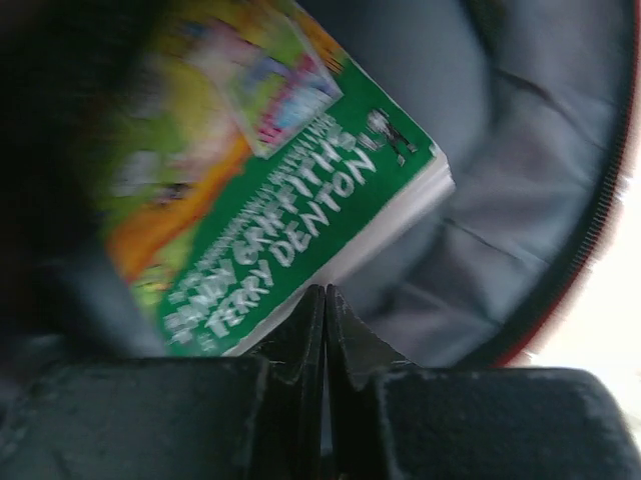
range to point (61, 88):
6.6in
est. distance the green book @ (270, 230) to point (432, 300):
2.6in
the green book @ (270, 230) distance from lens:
5.6in
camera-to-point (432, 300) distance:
5.9in
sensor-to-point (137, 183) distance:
6.3in
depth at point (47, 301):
6.7in
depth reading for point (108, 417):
1.2in
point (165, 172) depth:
6.1in
